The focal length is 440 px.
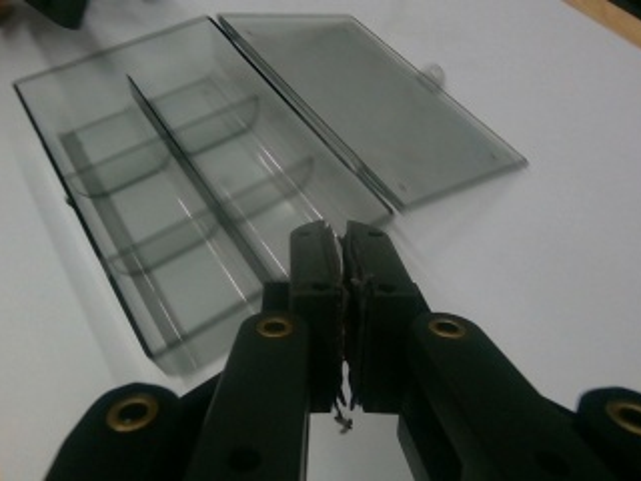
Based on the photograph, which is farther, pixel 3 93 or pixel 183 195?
pixel 3 93

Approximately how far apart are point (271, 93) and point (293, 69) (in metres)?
0.085

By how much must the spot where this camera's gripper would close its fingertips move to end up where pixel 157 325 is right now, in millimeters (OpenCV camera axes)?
(-82, 35, 96)

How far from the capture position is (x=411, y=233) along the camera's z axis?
253 millimetres

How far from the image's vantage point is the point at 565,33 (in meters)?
0.368

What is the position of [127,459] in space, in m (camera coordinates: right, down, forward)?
(-0.022, 0.025, 0.047)

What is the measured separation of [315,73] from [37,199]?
0.203m

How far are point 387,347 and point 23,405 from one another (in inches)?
7.55

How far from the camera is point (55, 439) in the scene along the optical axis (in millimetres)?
182

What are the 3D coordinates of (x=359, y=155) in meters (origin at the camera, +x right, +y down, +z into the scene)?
(0.024, -0.054, 0.280)

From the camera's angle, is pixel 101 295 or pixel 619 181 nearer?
pixel 101 295

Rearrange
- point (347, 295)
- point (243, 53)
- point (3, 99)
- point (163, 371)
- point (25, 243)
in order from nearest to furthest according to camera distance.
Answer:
point (347, 295) → point (163, 371) → point (25, 243) → point (243, 53) → point (3, 99)

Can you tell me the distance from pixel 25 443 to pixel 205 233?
127mm

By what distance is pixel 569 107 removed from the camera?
320mm

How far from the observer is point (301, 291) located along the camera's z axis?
7.8cm

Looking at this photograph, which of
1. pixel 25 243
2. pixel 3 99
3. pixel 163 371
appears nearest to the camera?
pixel 163 371

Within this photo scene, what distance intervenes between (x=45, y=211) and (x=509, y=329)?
0.861 feet

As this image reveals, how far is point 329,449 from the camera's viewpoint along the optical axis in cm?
19.0

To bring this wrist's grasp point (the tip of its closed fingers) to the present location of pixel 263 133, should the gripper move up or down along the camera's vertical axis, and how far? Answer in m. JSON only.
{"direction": "up", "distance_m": 0.075}

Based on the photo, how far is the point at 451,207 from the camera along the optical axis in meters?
0.265

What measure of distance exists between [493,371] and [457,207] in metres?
0.214

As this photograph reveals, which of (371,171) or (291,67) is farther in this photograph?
(291,67)

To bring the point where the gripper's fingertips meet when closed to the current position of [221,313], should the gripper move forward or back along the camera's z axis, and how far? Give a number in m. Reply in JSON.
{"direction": "forward", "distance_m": 0.103}

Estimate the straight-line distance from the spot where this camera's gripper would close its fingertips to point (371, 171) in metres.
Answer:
0.170

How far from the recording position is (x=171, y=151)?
0.265 meters

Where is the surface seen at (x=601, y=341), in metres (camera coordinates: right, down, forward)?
(0.142, 0.051, 0.229)

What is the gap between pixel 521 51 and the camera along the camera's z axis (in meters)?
0.350
